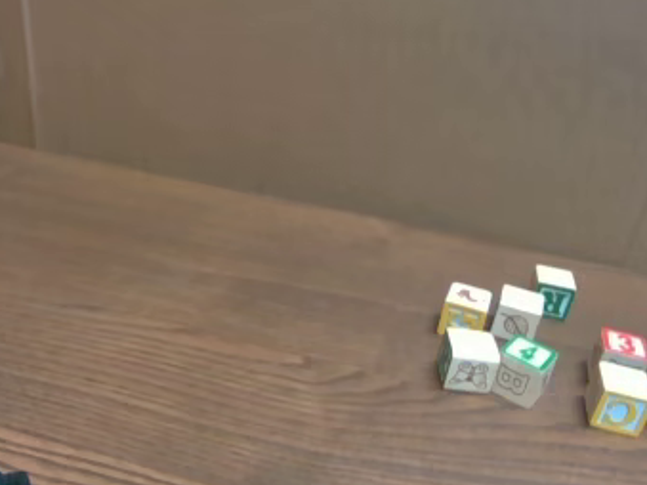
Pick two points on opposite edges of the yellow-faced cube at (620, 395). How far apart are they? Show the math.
True size ≈ 4.1 cm
Edge pixels: (612, 430), (628, 367)
Size in the image = √((628 - 612)² + (430 - 367)²) = 65 px
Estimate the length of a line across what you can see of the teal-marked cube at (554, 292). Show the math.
True size ≈ 4.0 cm
Edge pixels: (554, 268), (554, 317)
Size in the image = 317 - 268 = 49 px
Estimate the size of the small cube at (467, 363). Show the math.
True size ≈ 3.8 cm
Edge pixels: (465, 390), (471, 331)
Size in the image = √((471 - 465)² + (390 - 331)²) = 59 px
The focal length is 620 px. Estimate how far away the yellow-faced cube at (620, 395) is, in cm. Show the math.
Distance from the camera = focal length × true size / size in the image = 620 × 4.1 / 65 = 39.1 cm
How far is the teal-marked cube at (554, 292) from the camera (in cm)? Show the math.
Distance from the camera = focal length × true size / size in the image = 620 × 4.0 / 49 = 50.6 cm
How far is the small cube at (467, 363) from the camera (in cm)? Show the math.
Distance from the camera = focal length × true size / size in the image = 620 × 3.8 / 59 = 39.9 cm
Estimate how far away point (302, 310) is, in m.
0.462
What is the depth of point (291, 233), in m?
0.576
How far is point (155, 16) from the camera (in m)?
0.634
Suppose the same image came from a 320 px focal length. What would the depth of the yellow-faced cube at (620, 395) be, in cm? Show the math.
Distance from the camera = focal length × true size / size in the image = 320 × 4.1 / 65 = 20.2 cm
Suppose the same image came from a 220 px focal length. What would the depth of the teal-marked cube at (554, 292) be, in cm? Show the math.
Distance from the camera = focal length × true size / size in the image = 220 × 4.0 / 49 = 18.0 cm
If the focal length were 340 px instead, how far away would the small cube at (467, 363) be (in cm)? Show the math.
Distance from the camera = focal length × true size / size in the image = 340 × 3.8 / 59 = 21.9 cm
